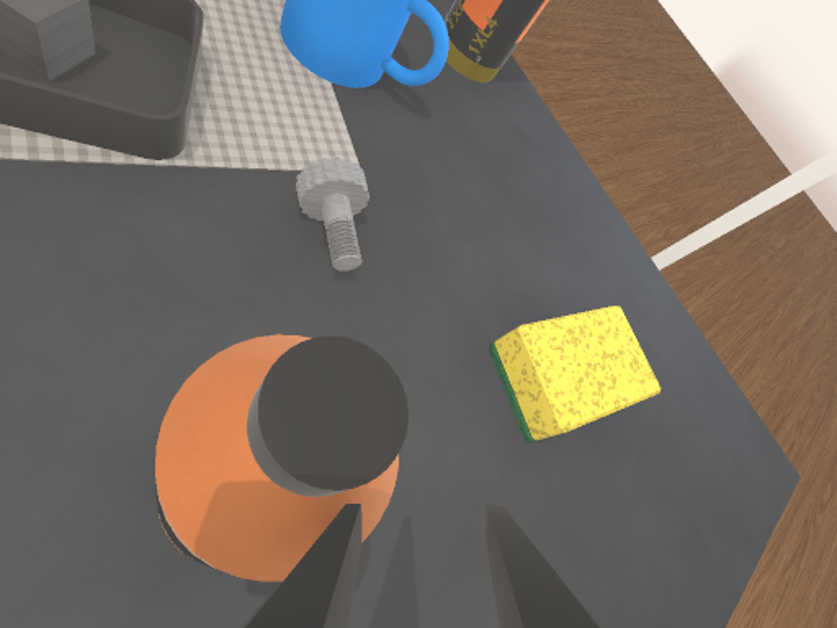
Relative to the fingertips, is the spot at [98, 193] or the bottle seen at [296, 439] nearer? In the comparison of the spot at [98, 193] and the bottle seen at [296, 439], the gripper's nearest is the bottle seen at [296, 439].
Is the separation between the mug seen at [360, 40] and the tool tip below 10 centimeters? Nope.
Should the end effector go left or right so it's aligned with the sponge seen at [571, 370]? To reach the sponge seen at [571, 370], the hand has to go right.
